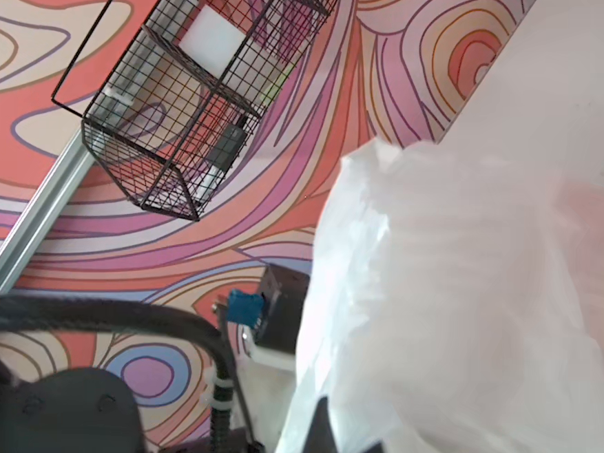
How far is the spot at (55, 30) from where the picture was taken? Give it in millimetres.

499 mm from the camera.

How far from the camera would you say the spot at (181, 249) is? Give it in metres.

Estimated at 0.658 m.

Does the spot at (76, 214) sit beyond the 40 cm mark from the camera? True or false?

true

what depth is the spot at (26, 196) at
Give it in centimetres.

The spot at (26, 196) sits about 56.7 cm away.

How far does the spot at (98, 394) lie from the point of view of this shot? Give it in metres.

0.205 m from the camera.

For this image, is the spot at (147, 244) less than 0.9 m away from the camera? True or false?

true

